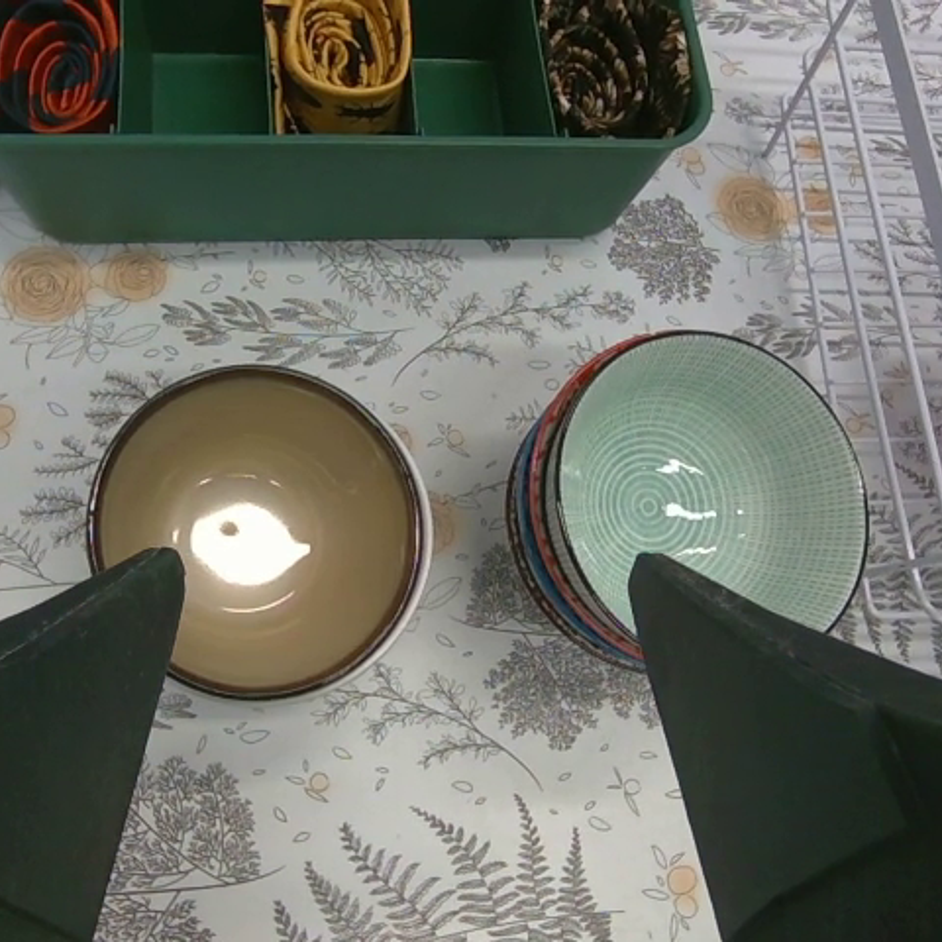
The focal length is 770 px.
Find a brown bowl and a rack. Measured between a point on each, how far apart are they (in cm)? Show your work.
Brown bowl: pixel (291, 501), depth ≈ 30.6 cm
Rack: pixel (923, 165), depth ≈ 28.6 cm
Gap across the image ≈ 27.1 cm
Depth gap = 30.6 - 28.6 = 2.0 cm
Straight-line distance = √(gap across the image² + depth gap²) = √(27.1² + 2.0²) = 27.2 cm
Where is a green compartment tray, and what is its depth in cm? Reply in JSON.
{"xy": [195, 167], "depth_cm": 29.9}
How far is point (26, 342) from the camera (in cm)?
34.0
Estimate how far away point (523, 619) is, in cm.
33.6
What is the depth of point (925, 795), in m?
0.066
